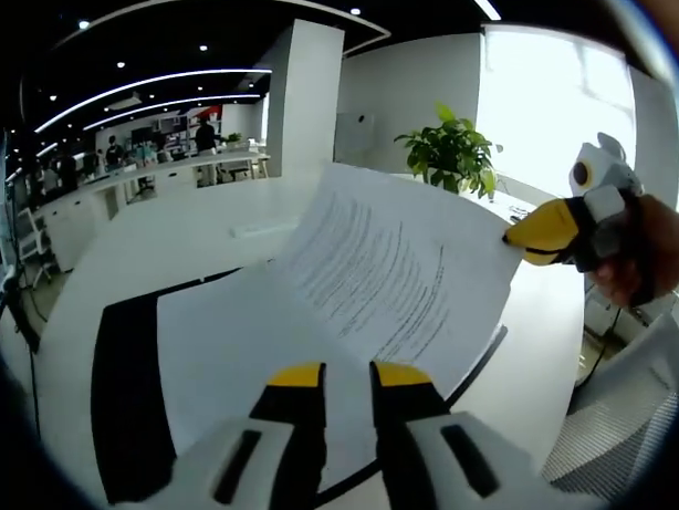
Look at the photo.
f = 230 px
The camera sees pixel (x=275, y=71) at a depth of 2.27 meters.
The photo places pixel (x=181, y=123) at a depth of 3.41 meters.
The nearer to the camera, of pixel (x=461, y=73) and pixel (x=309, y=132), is pixel (x=461, y=73).
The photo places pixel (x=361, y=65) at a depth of 2.76 meters.
